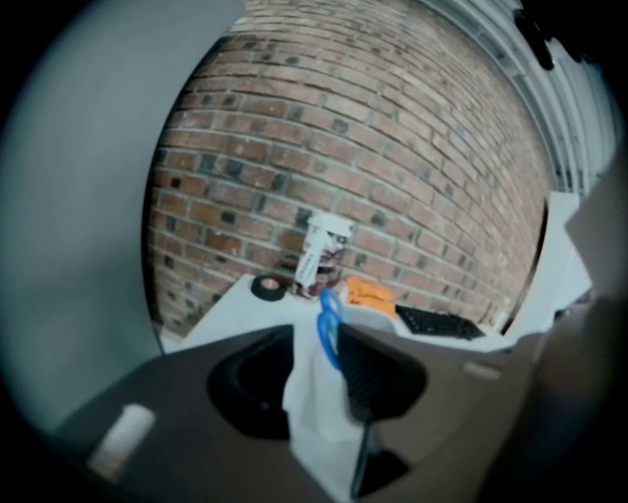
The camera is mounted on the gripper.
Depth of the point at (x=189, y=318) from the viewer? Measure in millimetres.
The camera is 391 mm from the point at (x=189, y=318).
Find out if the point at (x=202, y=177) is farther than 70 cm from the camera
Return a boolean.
false
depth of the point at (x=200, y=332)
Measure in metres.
Roughly 0.150 m.
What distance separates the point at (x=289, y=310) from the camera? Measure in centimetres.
About 26.4 cm from the camera.
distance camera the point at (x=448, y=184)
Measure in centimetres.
32.6 cm.
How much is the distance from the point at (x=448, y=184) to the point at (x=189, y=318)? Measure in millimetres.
Straight line: 914 mm.
